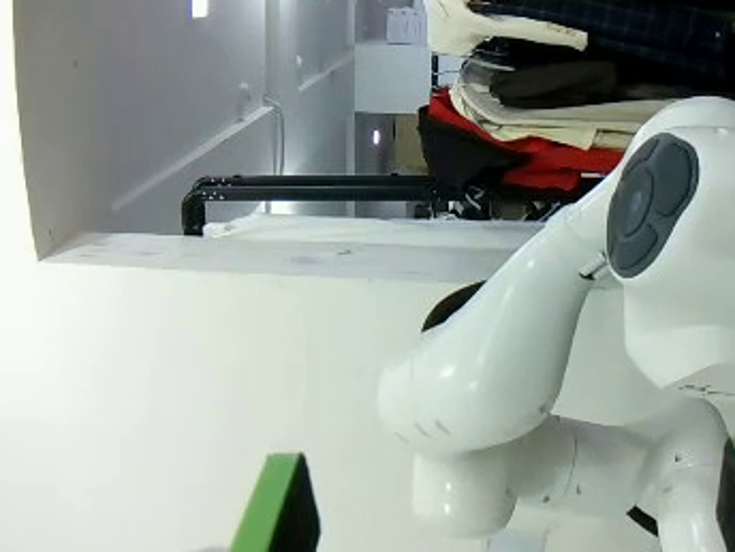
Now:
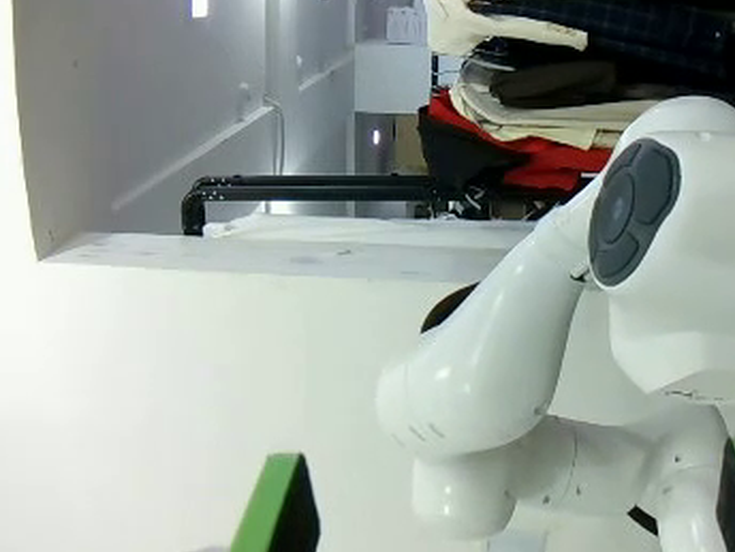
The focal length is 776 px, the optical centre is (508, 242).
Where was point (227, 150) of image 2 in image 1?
[227, 150]
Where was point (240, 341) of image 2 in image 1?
[240, 341]
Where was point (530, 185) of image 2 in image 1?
[530, 185]
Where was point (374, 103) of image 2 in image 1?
[374, 103]
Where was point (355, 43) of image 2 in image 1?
[355, 44]
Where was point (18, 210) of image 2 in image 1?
[18, 210]
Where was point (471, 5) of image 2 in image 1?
[471, 5]
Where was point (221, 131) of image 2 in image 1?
[221, 131]
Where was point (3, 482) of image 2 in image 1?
[3, 482]
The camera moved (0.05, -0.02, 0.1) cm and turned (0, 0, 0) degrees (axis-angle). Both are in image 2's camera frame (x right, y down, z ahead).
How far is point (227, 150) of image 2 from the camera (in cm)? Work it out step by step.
Match in image 1: (227, 150)
Lens distortion: too large to triangulate
Depth ≈ 339.1 cm
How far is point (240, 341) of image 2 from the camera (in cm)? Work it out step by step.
Match in image 1: (240, 341)
Lens distortion: too large to triangulate
Depth ≈ 190.7 cm
